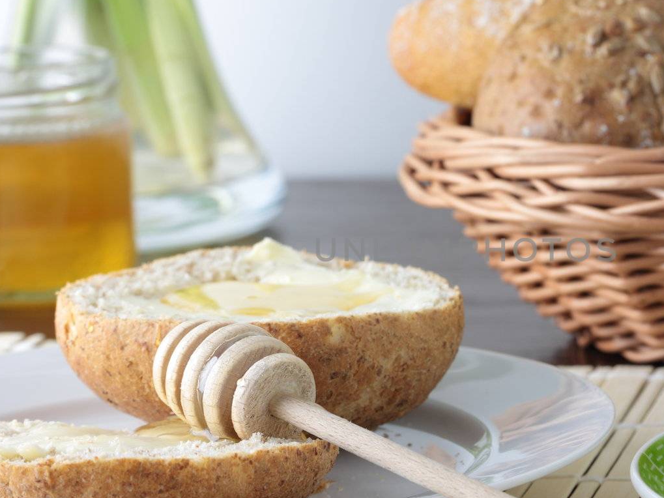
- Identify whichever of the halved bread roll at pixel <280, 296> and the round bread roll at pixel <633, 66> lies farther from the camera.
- the round bread roll
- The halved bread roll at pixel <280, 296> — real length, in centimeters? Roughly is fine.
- 10 centimeters
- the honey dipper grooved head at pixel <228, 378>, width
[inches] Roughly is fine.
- 1 inch
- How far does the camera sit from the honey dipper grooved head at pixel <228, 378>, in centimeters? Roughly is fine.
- 41 centimeters
